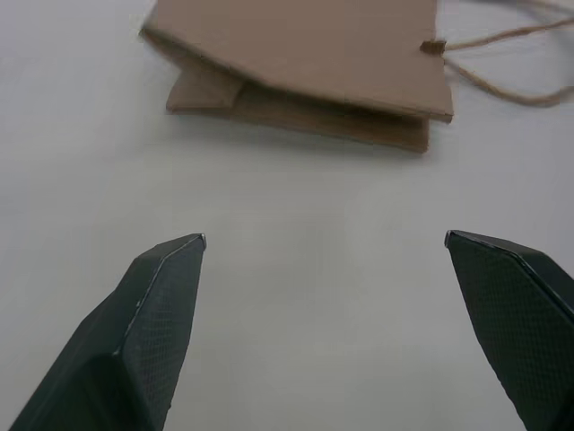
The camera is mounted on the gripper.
- please estimate depth for the spot at pixel x=182, y=286
Tell me briefly.
- I'd say 8.0 centimetres.
- please estimate depth for the spot at pixel x=105, y=307
Tell me briefly.
- I'd say 6.2 centimetres.
- please estimate depth for the spot at pixel x=559, y=368
Tell me briefly.
- I'd say 6.0 centimetres.
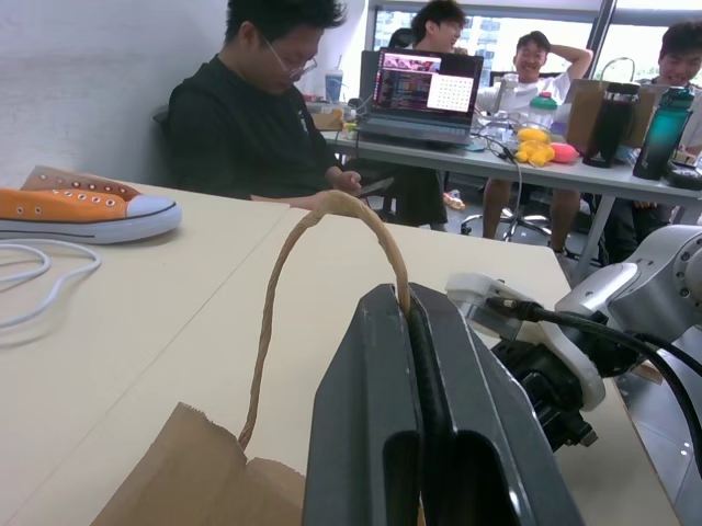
- please estimate depth for the spot at pixel x=460, y=60
Tell me briefly.
- I'd say 119.6 centimetres.
- please estimate depth for the spot at pixel x=622, y=290
Tell me briefly.
- I'd say 28.4 centimetres.
- please estimate depth for the spot at pixel x=310, y=145
Tell me briefly.
- I'd say 108.1 centimetres.
